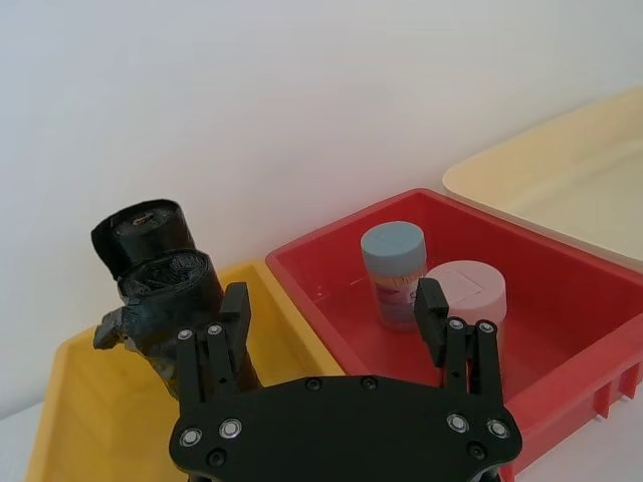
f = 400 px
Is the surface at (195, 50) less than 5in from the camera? No
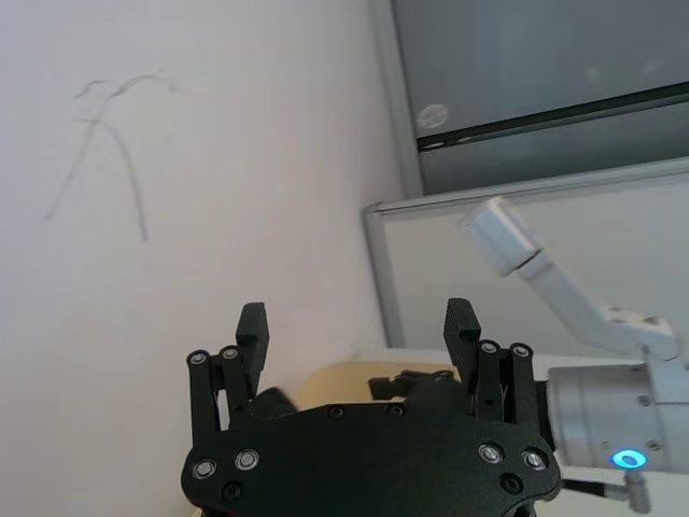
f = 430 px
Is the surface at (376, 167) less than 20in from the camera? No
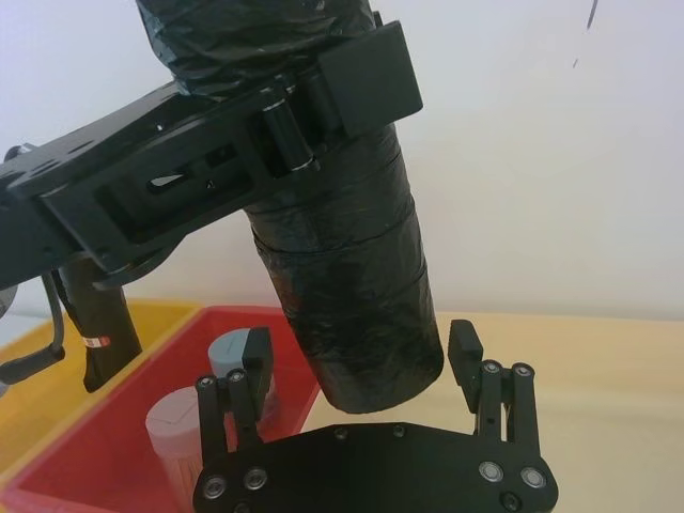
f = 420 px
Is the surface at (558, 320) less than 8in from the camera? No
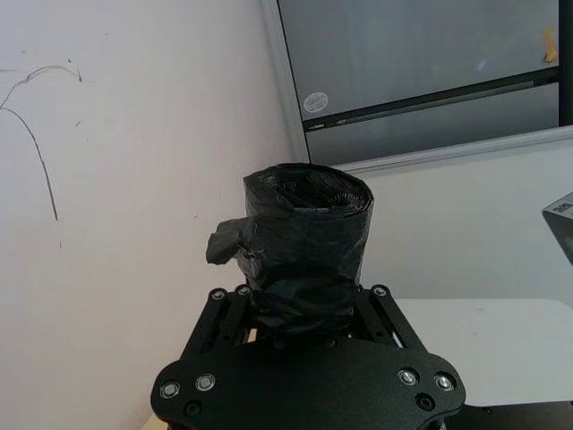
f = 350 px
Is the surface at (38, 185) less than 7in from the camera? No
